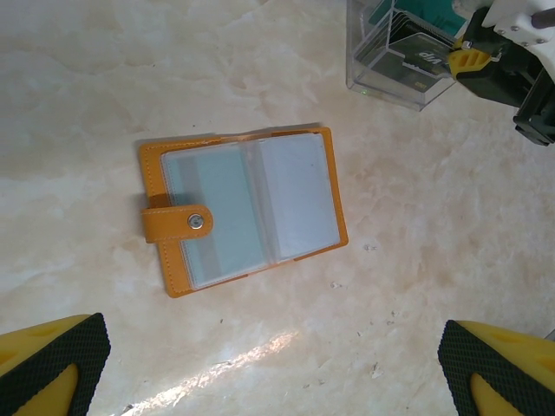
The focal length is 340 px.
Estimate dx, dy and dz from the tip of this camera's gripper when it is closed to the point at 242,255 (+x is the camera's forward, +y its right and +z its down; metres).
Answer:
(0.151, -0.022, -0.003)

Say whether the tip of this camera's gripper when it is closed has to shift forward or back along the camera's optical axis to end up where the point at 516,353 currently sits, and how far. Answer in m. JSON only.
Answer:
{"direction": "back", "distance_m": 0.023}

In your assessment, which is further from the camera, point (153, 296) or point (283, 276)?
point (283, 276)

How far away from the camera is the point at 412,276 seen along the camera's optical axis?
0.347 meters

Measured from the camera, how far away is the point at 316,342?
284 mm

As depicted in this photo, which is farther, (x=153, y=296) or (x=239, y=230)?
(x=239, y=230)

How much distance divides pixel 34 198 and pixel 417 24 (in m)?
0.315

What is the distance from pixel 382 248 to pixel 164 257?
206 mm

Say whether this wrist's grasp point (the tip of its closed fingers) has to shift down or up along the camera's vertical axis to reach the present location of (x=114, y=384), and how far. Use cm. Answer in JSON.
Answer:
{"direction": "down", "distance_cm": 7.3}

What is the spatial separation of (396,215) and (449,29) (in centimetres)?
18.4

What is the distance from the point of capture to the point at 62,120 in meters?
0.203

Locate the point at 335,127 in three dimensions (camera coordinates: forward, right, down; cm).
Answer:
(30.8, 5.7, -7.5)

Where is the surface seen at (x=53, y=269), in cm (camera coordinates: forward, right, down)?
(19.7, -12.7, 3.4)

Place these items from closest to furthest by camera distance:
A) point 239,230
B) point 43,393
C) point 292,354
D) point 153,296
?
point 43,393 → point 153,296 → point 239,230 → point 292,354

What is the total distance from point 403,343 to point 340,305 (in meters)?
0.092

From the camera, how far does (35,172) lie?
0.195 metres

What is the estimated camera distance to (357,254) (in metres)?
0.312

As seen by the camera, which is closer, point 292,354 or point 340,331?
point 292,354

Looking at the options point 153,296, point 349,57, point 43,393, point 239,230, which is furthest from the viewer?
point 349,57

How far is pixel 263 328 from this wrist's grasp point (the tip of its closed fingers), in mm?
176

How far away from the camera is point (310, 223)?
0.893 feet

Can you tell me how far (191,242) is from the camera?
0.230 meters

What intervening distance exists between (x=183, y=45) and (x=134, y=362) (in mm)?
218

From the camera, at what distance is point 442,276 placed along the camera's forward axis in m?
0.371

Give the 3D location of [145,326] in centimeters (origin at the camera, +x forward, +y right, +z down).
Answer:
(22.0, -8.2, 7.5)

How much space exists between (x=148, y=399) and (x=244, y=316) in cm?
8.2

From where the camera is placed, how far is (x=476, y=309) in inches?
15.66
